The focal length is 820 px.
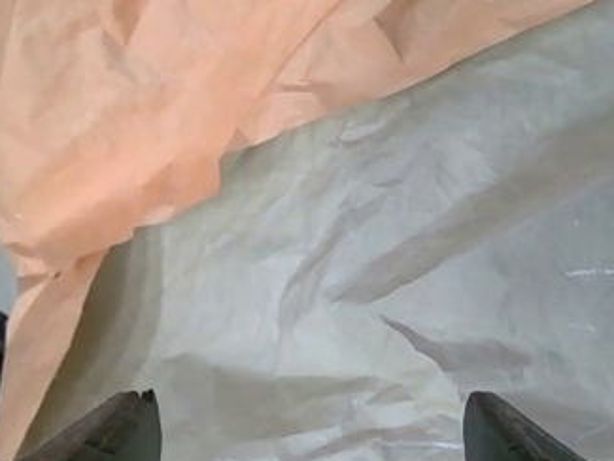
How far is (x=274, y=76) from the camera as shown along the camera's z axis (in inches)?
8.34

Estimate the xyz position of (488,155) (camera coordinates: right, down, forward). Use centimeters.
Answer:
(4.2, -1.7, 18.9)

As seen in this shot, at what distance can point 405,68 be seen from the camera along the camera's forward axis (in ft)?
0.63

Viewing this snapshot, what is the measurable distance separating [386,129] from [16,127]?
13.4 cm

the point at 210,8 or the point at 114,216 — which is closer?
the point at 210,8

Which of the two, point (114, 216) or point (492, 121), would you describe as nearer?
point (492, 121)

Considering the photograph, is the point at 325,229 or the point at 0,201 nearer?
the point at 325,229

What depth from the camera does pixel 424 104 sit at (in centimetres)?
19.8

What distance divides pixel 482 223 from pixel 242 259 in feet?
0.30

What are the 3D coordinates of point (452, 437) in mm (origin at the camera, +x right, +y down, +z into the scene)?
(39, 56, 217)

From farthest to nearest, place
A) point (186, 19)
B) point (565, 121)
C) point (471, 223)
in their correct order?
point (186, 19)
point (471, 223)
point (565, 121)

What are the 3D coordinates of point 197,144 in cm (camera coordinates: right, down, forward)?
(-3.1, -2.4, 23.8)

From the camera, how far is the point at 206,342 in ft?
0.94

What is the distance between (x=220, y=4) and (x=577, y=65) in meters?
0.09

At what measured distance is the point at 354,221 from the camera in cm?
22.4

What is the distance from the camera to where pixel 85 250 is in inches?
11.44

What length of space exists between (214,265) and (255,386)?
0.04 meters

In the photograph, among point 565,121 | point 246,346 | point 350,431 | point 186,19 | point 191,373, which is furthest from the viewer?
point 191,373

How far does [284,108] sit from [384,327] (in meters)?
0.07

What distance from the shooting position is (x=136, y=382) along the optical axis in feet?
1.06

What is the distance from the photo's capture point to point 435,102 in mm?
195

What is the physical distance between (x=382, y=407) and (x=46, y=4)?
0.501 ft

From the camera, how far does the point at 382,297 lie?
0.22 m
